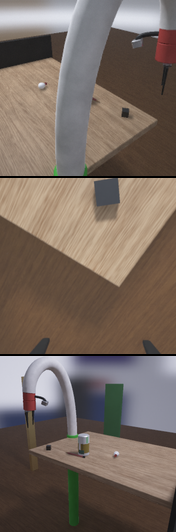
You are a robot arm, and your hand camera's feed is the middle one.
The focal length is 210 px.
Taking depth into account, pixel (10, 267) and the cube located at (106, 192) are 1.097 metres apart.
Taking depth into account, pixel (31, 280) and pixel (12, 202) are 1.002 metres apart.
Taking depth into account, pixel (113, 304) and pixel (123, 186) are 1.036 metres apart.
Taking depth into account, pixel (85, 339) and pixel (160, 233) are 0.790 metres apart.
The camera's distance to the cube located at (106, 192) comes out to 0.237 metres.
